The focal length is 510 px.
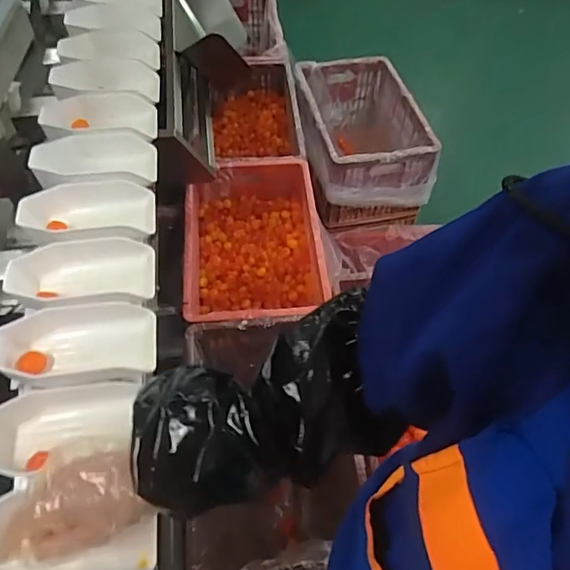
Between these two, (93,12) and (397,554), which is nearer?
(397,554)

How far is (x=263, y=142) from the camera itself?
154.1 centimetres

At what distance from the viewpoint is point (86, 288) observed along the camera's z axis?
0.686 metres

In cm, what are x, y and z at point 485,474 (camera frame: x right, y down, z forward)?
(10.8, 10.1, 27.0)

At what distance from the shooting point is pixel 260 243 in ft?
4.053

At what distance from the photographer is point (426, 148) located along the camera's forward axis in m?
1.345

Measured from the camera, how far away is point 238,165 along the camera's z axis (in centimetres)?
129.4

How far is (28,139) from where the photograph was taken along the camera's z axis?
3.407ft

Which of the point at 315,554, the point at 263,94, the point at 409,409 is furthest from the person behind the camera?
the point at 263,94

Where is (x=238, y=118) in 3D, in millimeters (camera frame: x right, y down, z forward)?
(-145, -520, 1598)

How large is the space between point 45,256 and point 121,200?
0.424 feet

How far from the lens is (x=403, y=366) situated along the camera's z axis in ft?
0.929

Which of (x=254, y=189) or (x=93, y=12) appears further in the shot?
(x=254, y=189)

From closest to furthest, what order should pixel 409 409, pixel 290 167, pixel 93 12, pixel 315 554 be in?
pixel 409 409, pixel 315 554, pixel 93 12, pixel 290 167

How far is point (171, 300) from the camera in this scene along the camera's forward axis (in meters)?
1.141

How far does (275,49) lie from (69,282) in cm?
117.5

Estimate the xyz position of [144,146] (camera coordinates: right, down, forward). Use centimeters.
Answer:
(-21.5, -21.3, 79.4)

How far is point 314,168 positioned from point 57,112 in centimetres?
68.6

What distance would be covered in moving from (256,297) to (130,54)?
0.567 m

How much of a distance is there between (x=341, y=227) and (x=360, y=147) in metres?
0.303

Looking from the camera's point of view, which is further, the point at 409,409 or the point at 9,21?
the point at 9,21

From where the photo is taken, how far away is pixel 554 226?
222 mm

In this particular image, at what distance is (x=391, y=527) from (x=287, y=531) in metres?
0.565
